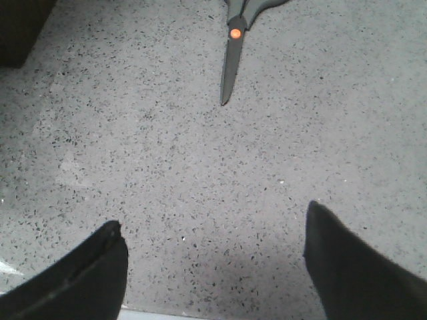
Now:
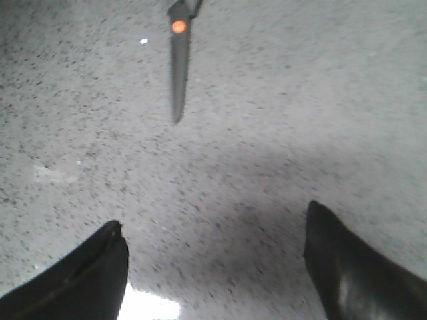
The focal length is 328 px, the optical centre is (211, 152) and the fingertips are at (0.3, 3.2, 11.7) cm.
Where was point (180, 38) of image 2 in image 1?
[235, 43]
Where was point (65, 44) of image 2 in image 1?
[139, 32]
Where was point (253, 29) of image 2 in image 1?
[295, 46]
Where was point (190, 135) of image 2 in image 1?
[234, 115]
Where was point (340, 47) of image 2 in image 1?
[366, 70]
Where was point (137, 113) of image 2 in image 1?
[191, 92]
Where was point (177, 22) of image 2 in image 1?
[234, 29]
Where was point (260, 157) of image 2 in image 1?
[292, 142]
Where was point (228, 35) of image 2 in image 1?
[274, 47]
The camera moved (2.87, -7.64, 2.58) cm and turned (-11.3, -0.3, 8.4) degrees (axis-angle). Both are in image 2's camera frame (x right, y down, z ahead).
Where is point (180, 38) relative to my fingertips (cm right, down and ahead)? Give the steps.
In image 1: (235, 43)
Lens distortion: small
With the camera's turn undone = (235, 43) rotated by (11.3, 0.3, -8.4) degrees = (216, -38)
Parallax in y = -38 − 38 = -76 px
Pixels from centre = -38 − 152 = -190 px
Depth = (focal length × move down − pixels from centre × move ahead) ÷ parallax = (328 × (-7.64) − (-190) × 2.58) ÷ (-76) = (-2505.92 − (-490.2)) ÷ (-76) = -2015.72 ÷ (-76) = 26.5 cm
Right of the camera = (x − centre x) × depth ÷ focal length = (180 − 211) × 26.5 ÷ 328 = -2.5 cm
Down from the camera = (y − centre y) × depth ÷ focal length = (38 − 152) × 26.5 ÷ 328 = -9.2 cm
Offset = (right, down, depth) − fingertips = (-2.5, -9.2, 26.5) − (0.3, 3.2, 11.7) = (-2.8, -12.4, 14.8) cm
Would closing now pinch that exact spot? no
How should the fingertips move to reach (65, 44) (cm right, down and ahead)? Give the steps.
In image 1: (139, 32)
Lens distortion: small
With the camera's turn undone = (139, 32) rotated by (11.3, 0.3, -8.4) degrees = (111, -34)
Parallax in y = -34 − 44 = -78 px
Pixels from centre = -34 − 152 = -186 px
Depth = (focal length × move down − pixels from centre × move ahead) ÷ parallax = (328 × (-7.64) − (-186) × 2.58) ÷ (-78) = (-2505.92 − (-479.88)) ÷ (-78) = -2026.04 ÷ (-78) = 26.0 cm
Right of the camera = (x − centre x) × depth ÷ focal length = (65 − 211) × 26.0 ÷ 328 = -11.6 cm
Down from the camera = (y − centre y) × depth ÷ focal length = (44 − 152) × 26.0 ÷ 328 = -8.6 cm
Offset = (right, down, depth) − fingertips = (-11.6, -8.6, 26.0) − (0.3, 3.2, 11.7) = (-11.9, -11.8, 14.3) cm
Would closing now pinch that exact spot? no
